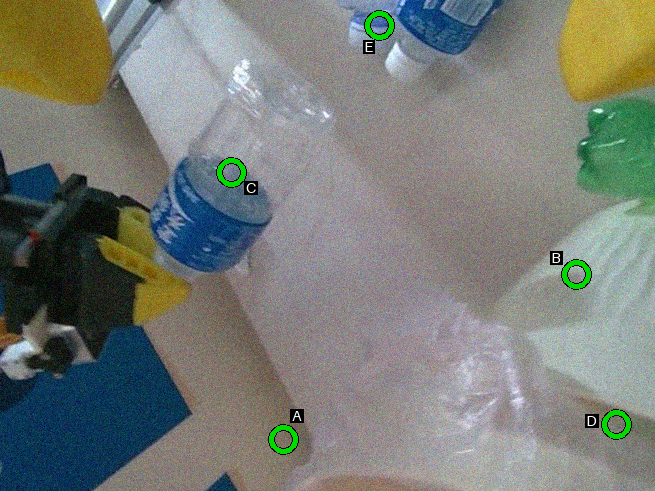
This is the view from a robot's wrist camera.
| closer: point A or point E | point E |
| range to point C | 27.4cm |
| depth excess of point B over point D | 10.7cm |
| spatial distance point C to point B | 19.2cm |
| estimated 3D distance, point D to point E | 33.1cm |
